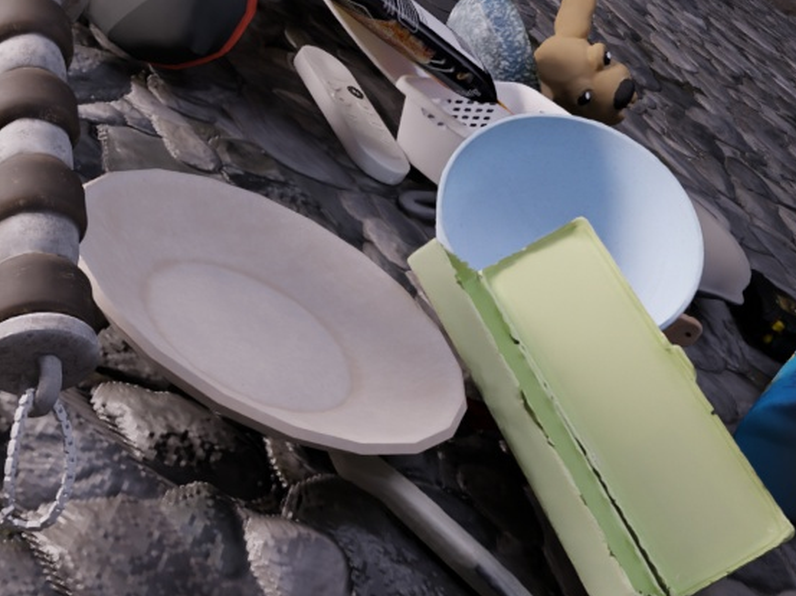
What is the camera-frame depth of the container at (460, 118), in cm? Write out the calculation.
Edges: (413, 168), (553, 102)
Real size across the line of sight: about 10.2 cm
Apparent size = sqrt((553 - 413)^2 + (168 - 102)^2) = 155 px
Focal length: about 1320 px
Depth = focal length * real size / apparent size = 1320 * 10.2 / 155 = 86.9 cm
